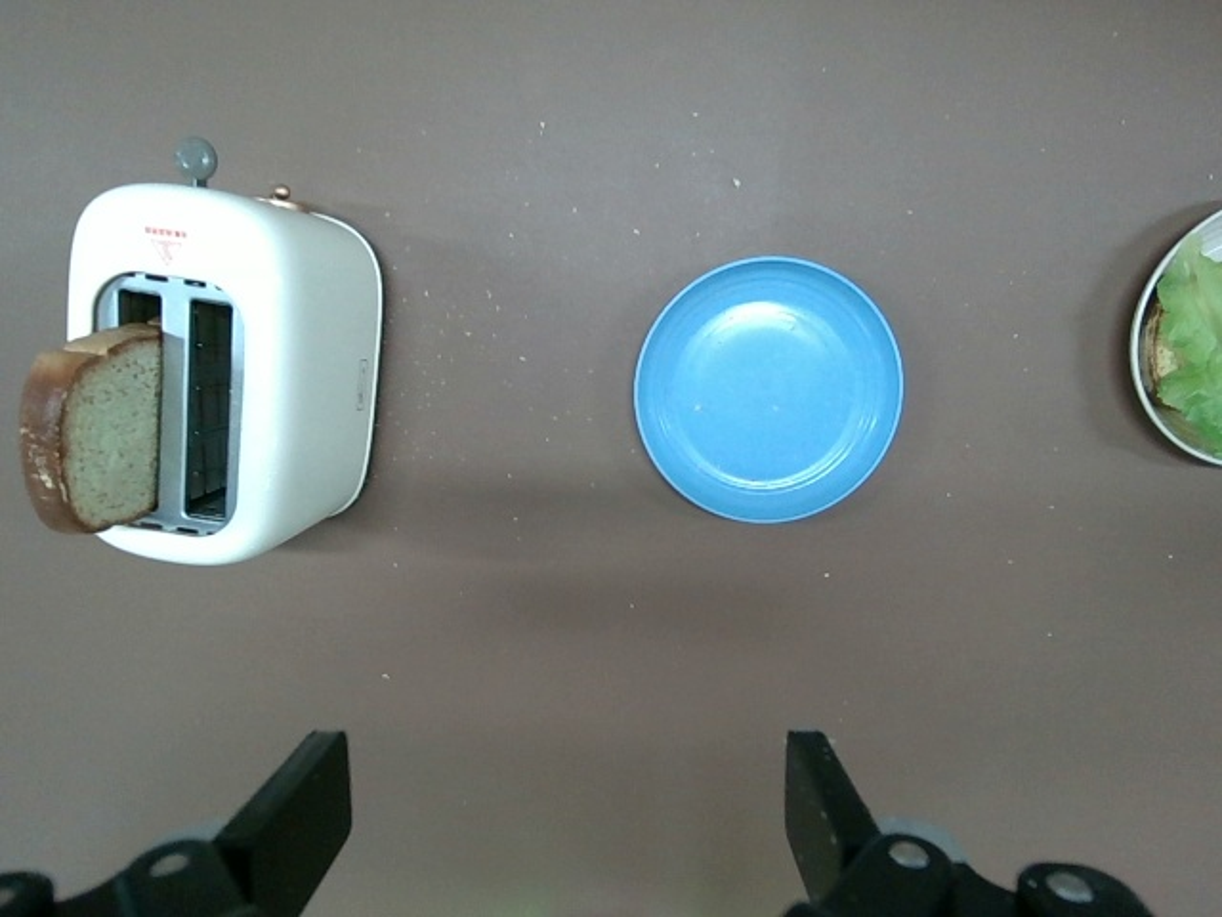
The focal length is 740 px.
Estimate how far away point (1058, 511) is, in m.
0.584
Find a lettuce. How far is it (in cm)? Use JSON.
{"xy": [1194, 342], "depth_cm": 52.1}
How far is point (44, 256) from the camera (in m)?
0.572
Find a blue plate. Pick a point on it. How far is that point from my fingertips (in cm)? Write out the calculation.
Where the fingertips would meet: pixel (570, 746), depth ≈ 16.4 cm
Blue plate: pixel (768, 388), depth ≈ 56.5 cm
Ahead = object depth - fingertip depth = 56.5 - 16.4 = 40.1 cm
Right of the fingertips ≈ 12.6 cm
Down from the fingertips ≈ -12.2 cm
Distance = √(ahead² + right² + down²) = √(40.1² + 12.6² + (-12.2)²) = 43.8 cm
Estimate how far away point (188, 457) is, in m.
0.442
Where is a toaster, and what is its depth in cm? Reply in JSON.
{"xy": [287, 373], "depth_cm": 43.0}
